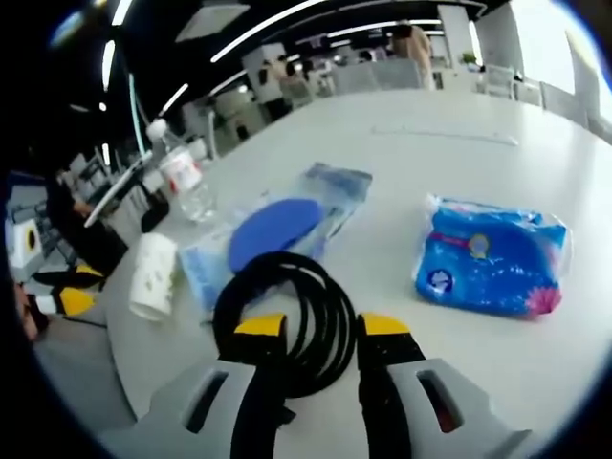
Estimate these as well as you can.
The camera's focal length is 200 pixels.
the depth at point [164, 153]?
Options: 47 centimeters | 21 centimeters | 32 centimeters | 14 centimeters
21 centimeters
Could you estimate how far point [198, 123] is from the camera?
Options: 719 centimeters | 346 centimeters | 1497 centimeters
346 centimeters
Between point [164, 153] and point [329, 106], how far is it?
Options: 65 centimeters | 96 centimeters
65 centimeters
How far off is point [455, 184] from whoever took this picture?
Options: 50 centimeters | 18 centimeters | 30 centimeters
18 centimeters
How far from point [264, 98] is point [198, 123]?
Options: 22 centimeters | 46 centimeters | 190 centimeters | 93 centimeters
190 centimeters
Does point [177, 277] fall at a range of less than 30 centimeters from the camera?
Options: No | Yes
Yes
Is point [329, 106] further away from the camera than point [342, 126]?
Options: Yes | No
Yes
